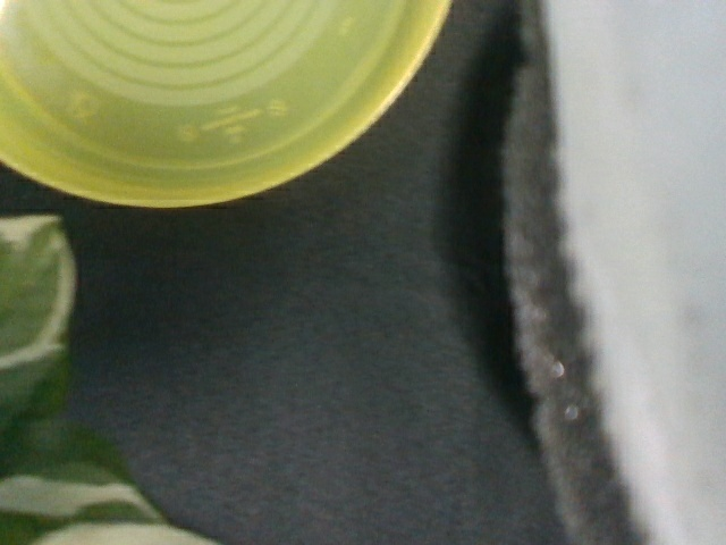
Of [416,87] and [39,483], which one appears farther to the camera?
[416,87]

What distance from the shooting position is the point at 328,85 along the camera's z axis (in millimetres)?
229

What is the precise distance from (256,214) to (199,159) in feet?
0.087

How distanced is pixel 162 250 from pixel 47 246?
0.112m

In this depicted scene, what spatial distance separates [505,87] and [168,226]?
12.3 cm

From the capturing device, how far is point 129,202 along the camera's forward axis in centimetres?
22.4

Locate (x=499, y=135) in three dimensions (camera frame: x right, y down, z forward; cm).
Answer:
(4.6, -4.7, 23.3)

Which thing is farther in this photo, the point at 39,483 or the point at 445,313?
the point at 445,313

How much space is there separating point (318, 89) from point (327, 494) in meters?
0.136

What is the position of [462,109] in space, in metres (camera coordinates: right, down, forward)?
(0.033, -0.055, 0.233)

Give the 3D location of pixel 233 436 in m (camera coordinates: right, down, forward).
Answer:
(-0.044, 0.055, 0.235)

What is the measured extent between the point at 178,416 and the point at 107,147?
9.4 centimetres

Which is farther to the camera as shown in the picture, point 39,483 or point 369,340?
point 369,340

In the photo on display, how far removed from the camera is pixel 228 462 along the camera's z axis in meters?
0.235

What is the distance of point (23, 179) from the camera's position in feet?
0.776

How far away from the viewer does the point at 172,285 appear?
0.235 meters

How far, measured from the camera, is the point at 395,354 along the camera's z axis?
0.234m

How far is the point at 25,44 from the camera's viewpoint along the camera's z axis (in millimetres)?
233

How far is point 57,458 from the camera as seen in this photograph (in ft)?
0.368

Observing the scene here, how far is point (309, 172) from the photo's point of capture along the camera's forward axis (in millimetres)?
235

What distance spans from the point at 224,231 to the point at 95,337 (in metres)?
0.056
